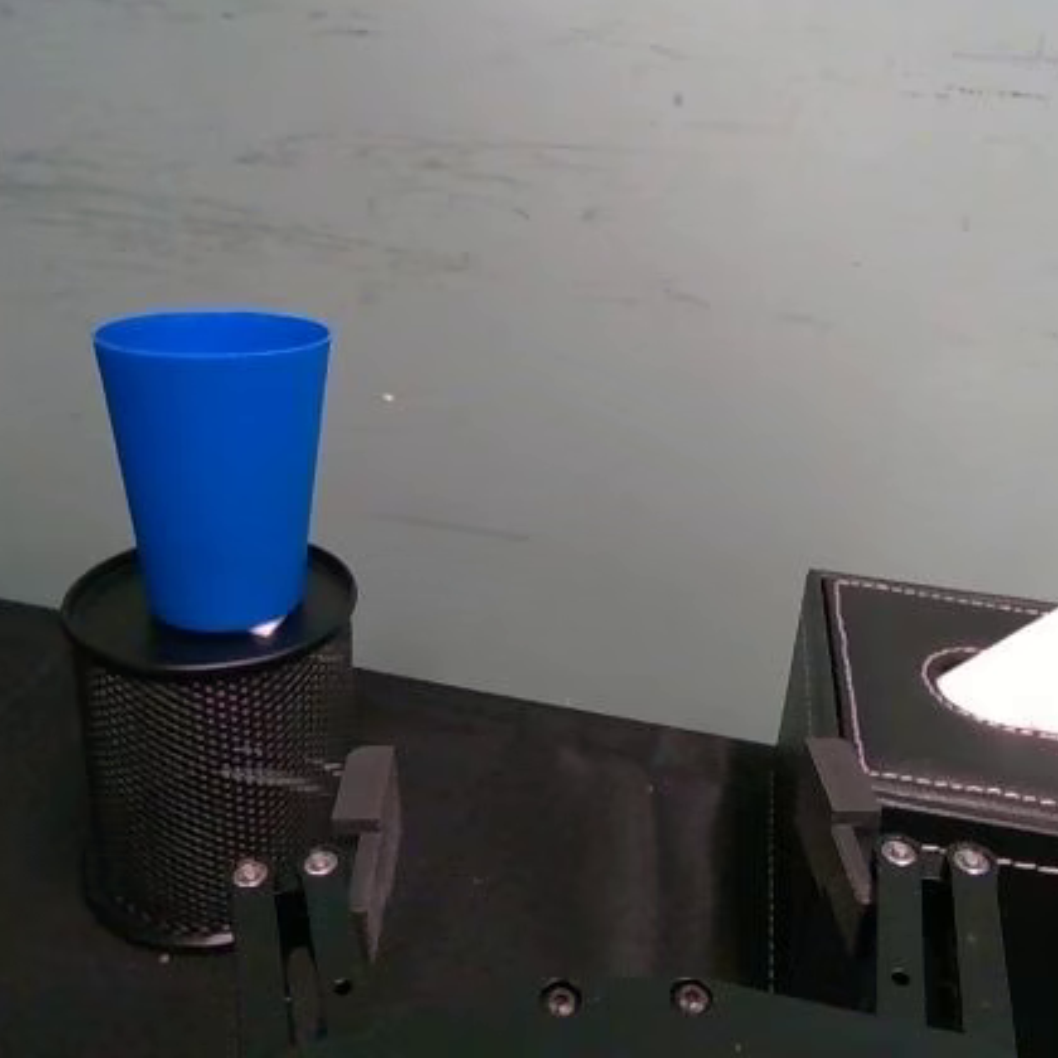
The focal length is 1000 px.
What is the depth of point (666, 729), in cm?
41.0
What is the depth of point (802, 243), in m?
0.59
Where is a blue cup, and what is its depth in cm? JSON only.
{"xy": [212, 391], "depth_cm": 24.7}
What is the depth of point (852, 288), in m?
0.59
